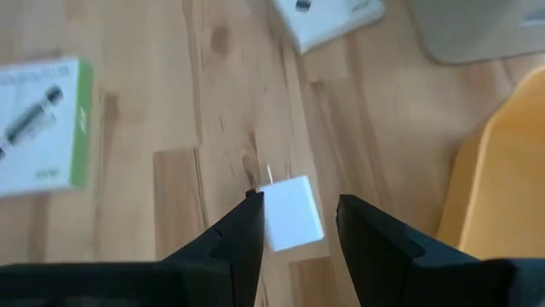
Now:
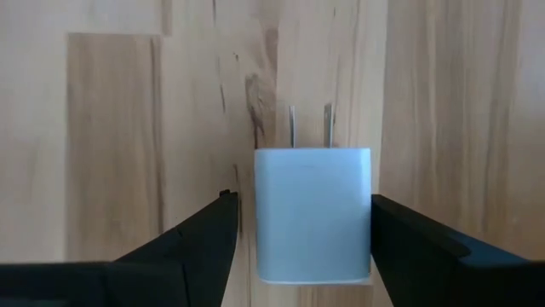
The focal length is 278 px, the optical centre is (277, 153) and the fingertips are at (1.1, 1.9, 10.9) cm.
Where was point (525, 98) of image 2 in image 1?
[385, 147]
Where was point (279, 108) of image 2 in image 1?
[261, 167]
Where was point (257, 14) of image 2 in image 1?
[244, 127]
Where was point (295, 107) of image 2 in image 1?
[269, 166]
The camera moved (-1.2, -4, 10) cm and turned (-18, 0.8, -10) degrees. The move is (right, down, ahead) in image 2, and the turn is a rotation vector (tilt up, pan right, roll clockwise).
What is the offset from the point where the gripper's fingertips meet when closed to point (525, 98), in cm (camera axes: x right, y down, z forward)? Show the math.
Same point in image 1: (385, 147)
Lens distortion: small
With the camera's turn undone = (385, 147) rotated by (18, -0.8, 10) degrees = (393, 77)
Shift in x = 393 - 525 = -132 px
Pixels from centre = 393 - 277 = 116 px
Depth = (focal length · move right - pixels from centre · move ahead) / shift = (278 · (-1.2) - 116 · 10) / (-132) = (-333.6 - 1160) / (-132) = -1493.6 / (-132) = 11.3 cm
Right of the camera ≈ 10.3 cm
Down from the camera ≈ -2.3 cm
Offset = (right, down, depth) - fingertips = (10.3, -2.3, 11.3) - (1.1, 1.9, 10.9) = (9.2, -4.2, 0.4) cm
Between the fingers? no
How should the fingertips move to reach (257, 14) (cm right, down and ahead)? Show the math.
Same point in image 1: (244, 127)
Lens distortion: small
With the camera's turn undone = (244, 127) rotated by (18, -0.8, 10) degrees = (251, 27)
Shift in y = 27 - 14 = 13 px
Pixels from centre = 27 - 153 = -126 px
Depth = (focal length · move down - pixels from centre · move ahead) / shift = (278 · (-4) - (-126) · 10) / 13 = (-1112 - (-1260)) / 13 = 148 / 13 = 11.4 cm
Right of the camera = (x - centre x) · depth / focal length = (257 - 277) · 11.4 / 278 = -0.8 cm
Down from the camera = (y - centre y) · depth / focal length = (14 - 153) · 11.4 / 278 = -5.7 cm
Offset = (right, down, depth) - fingertips = (-0.8, -5.7, 11.4) - (1.1, 1.9, 10.9) = (-1.9, -7.6, 0.5) cm
Between the fingers? no
